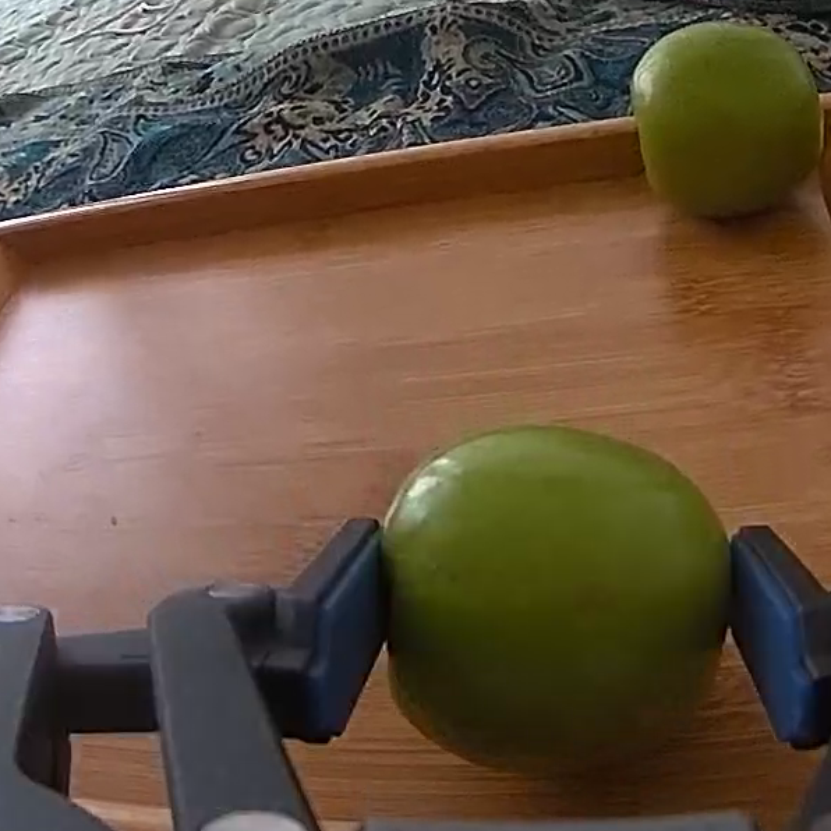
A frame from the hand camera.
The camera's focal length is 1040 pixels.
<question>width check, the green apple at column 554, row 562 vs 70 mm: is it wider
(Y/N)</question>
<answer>N</answer>
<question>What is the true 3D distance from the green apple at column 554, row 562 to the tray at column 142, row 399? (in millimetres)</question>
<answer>204 mm</answer>
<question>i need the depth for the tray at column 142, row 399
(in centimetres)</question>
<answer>28.3 cm</answer>
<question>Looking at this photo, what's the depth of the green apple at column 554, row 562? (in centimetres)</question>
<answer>11.8 cm</answer>
